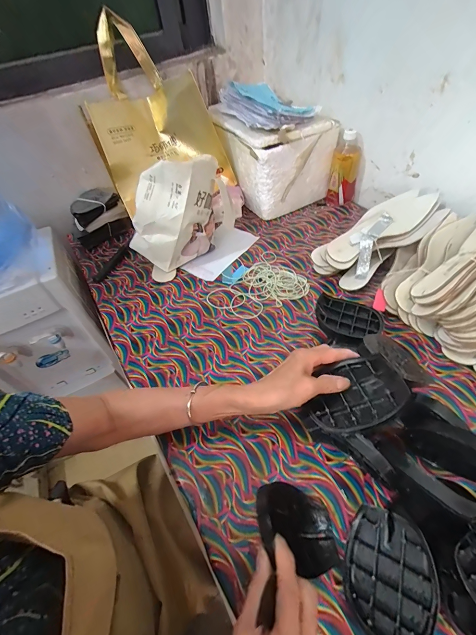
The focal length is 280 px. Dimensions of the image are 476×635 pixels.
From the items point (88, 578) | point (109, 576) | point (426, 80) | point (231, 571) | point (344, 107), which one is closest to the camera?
point (88, 578)

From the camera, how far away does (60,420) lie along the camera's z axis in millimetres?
306

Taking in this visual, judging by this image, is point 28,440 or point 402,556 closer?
point 28,440

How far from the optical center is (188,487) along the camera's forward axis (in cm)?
40.6

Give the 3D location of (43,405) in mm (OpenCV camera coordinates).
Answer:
(-205, 93, 298)

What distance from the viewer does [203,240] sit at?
2.308 feet

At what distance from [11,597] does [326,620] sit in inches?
12.14

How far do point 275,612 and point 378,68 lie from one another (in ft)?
3.237

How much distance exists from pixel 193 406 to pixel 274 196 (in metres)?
0.632

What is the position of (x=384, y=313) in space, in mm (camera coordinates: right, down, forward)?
(290, -8, 562)

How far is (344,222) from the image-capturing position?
0.788 meters

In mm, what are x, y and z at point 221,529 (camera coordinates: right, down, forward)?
(-22, 275, 368)

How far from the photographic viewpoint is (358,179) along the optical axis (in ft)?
2.634

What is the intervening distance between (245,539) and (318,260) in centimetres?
53.7

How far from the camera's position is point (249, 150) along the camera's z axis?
731 mm

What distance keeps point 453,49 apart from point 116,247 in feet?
2.844

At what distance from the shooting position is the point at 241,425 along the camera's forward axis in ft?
1.476

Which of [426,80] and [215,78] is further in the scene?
[215,78]

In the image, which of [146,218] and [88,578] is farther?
[146,218]

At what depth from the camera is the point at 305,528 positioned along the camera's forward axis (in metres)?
0.363

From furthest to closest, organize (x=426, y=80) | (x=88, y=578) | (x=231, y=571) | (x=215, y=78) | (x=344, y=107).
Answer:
1. (x=215, y=78)
2. (x=344, y=107)
3. (x=426, y=80)
4. (x=231, y=571)
5. (x=88, y=578)

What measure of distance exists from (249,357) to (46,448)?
12.99 inches

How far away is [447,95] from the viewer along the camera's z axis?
0.574 meters
